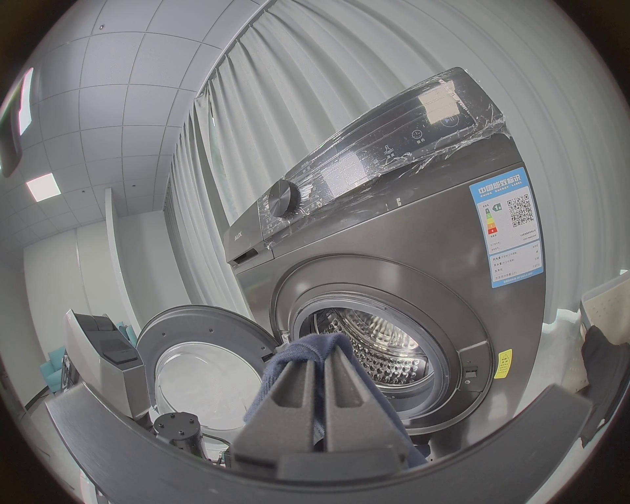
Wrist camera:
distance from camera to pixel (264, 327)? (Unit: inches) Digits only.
17.4
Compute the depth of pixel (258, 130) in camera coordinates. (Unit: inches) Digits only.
39.6
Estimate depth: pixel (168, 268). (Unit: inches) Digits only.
125.7
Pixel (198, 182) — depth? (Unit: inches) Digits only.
60.9
